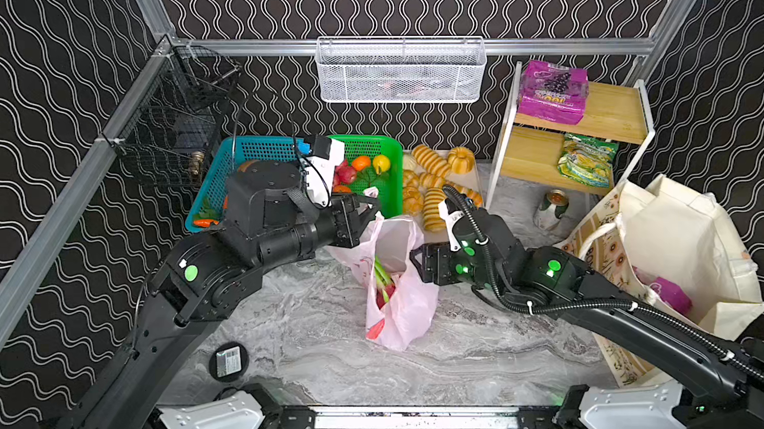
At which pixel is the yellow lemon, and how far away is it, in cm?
(380, 163), 115.9 cm
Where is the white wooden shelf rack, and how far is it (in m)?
(618, 113), 0.871 m
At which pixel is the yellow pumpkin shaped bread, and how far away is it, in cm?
(461, 160), 118.1 cm
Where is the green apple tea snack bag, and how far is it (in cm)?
(587, 160), 97.4 cm
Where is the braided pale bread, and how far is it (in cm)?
(411, 180), 113.1 cm
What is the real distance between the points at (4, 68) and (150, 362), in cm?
49.4
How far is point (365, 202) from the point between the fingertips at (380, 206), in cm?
3.9
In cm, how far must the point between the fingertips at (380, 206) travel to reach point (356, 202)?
9.3
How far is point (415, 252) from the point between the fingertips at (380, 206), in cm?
13.8
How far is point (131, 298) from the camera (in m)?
0.819
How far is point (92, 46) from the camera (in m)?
0.712
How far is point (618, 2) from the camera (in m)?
0.886
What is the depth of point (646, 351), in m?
0.444
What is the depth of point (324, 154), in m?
0.495
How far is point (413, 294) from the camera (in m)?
0.745
